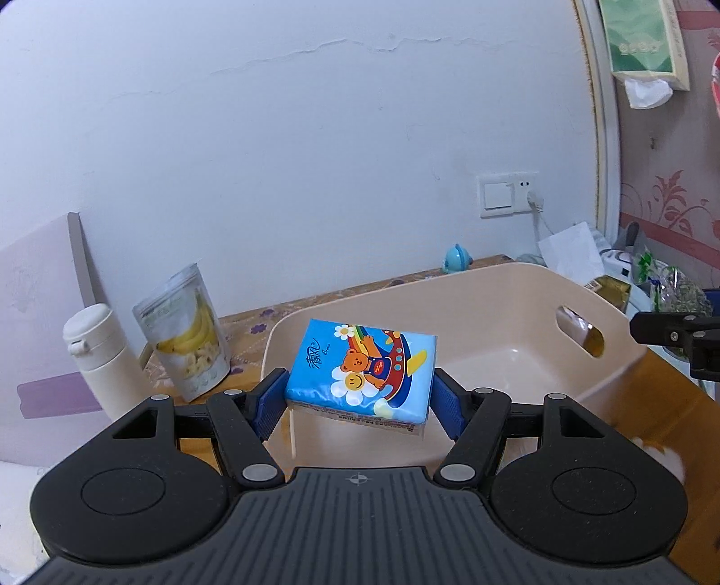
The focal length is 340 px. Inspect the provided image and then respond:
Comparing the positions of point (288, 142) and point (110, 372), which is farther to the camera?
point (288, 142)

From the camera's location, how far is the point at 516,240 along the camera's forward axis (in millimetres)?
684

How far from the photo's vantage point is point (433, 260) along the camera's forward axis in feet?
2.16

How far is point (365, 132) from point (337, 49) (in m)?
0.16

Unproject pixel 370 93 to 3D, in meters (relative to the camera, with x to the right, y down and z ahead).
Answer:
(0.021, -0.349, 0.507)

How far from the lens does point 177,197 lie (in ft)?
1.66

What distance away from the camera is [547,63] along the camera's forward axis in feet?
1.74

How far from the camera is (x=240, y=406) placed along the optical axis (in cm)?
10.1

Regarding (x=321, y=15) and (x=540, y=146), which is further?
(x=540, y=146)

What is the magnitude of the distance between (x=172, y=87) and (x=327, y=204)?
0.36 m

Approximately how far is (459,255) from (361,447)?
37.7cm

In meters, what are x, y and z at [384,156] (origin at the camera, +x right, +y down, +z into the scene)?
(0.046, -0.245, 0.560)

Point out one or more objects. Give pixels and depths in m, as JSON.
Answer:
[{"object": "blue tissue pack", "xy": [362, 369], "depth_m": 0.134}]

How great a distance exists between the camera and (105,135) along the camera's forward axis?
1.379 feet

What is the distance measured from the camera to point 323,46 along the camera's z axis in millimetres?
455

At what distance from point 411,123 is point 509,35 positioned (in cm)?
32.6

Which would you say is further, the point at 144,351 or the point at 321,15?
the point at 144,351

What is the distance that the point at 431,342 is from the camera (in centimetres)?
14.1
